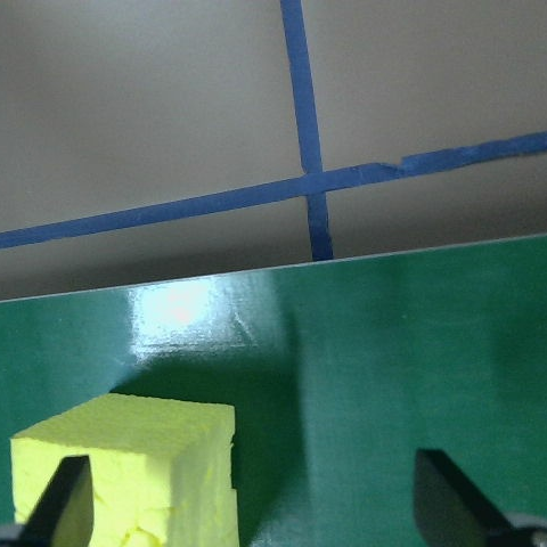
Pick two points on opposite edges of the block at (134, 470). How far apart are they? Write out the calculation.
Real span ~ 7.9 cm
Edges: (11, 470), (230, 470)
Span in pixels = 230 - 11 = 219 px
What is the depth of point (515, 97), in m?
0.23
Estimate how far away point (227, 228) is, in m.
0.28
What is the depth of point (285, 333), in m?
0.20
